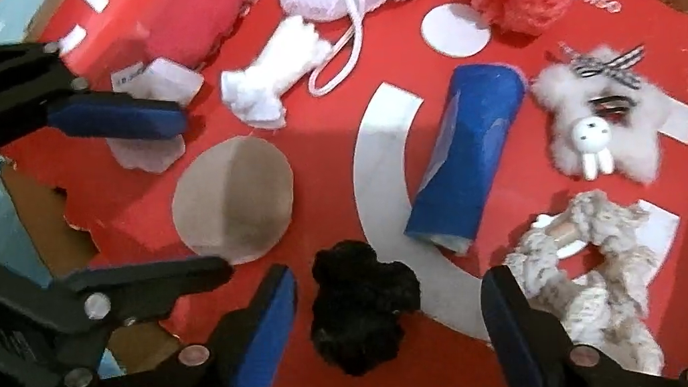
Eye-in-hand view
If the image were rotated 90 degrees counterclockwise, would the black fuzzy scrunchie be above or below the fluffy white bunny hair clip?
below

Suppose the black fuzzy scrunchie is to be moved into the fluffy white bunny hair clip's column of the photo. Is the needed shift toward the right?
yes

